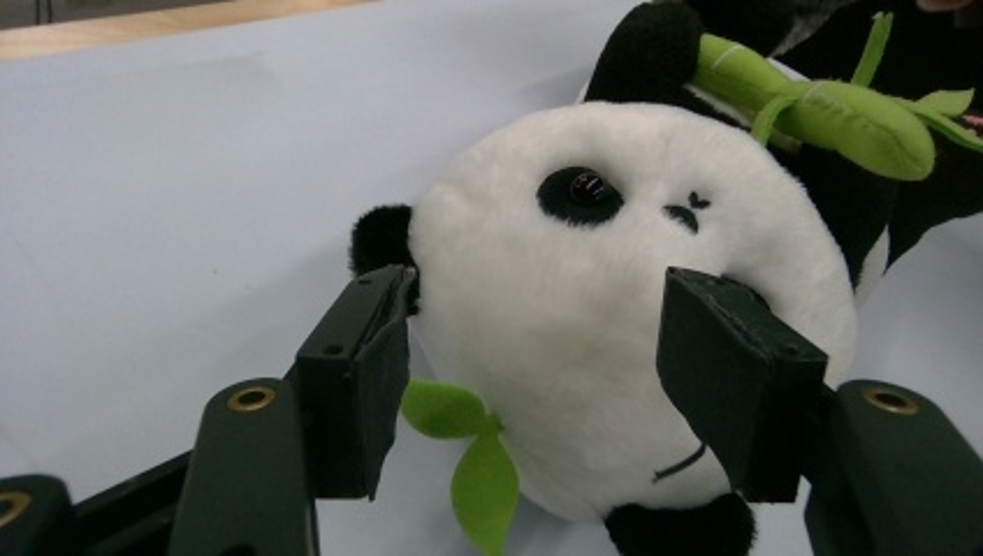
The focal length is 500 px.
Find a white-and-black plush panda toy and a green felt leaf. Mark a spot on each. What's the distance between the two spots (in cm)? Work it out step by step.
White-and-black plush panda toy: at (620, 188), depth ≈ 14.1 cm
Green felt leaf: at (485, 478), depth ≈ 14.0 cm
Gap in the image plane ≈ 8.9 cm
Depth gap = 14.1 - 14.0 = 0.1 cm
Straight-line distance = √(gap in the image plane² + depth gap²) = √(8.9² + 0.1²) = 8.9 cm
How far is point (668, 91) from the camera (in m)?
0.187
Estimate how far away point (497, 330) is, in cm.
13.5
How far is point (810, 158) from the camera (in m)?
0.169
